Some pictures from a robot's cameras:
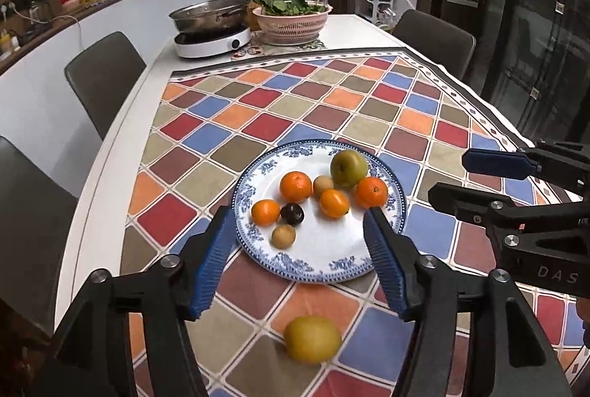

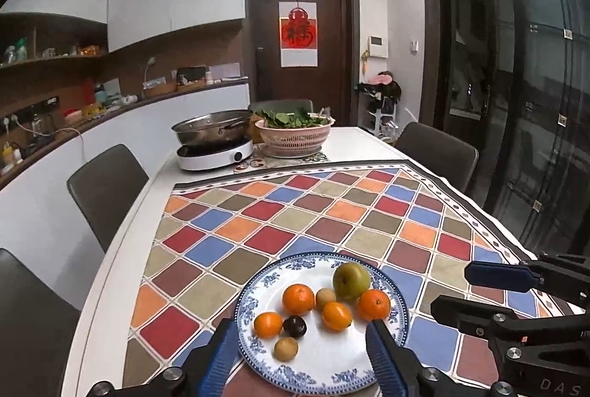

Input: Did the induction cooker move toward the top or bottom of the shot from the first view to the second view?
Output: Bottom
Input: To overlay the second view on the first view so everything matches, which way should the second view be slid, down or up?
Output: Up
